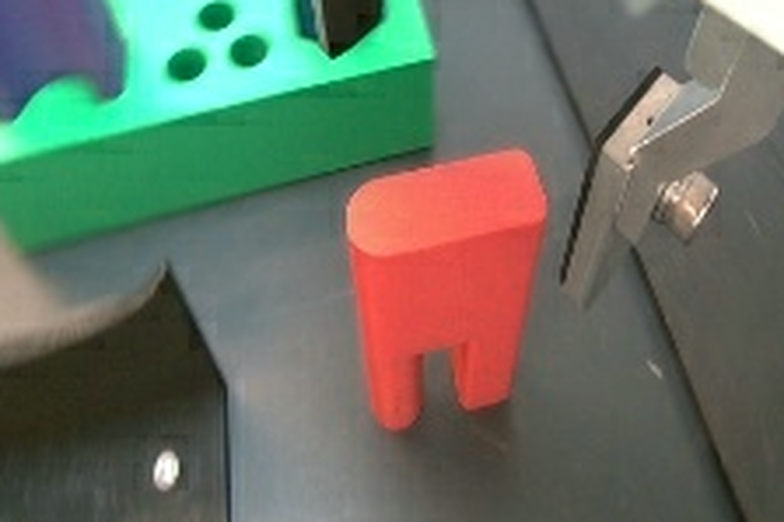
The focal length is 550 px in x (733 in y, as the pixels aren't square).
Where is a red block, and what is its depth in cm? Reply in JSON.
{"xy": [446, 253], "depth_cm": 17.0}
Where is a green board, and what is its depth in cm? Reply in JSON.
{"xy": [225, 96], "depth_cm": 26.8}
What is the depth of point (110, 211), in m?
0.284
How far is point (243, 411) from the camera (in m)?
0.247
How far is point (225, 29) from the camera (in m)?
0.291
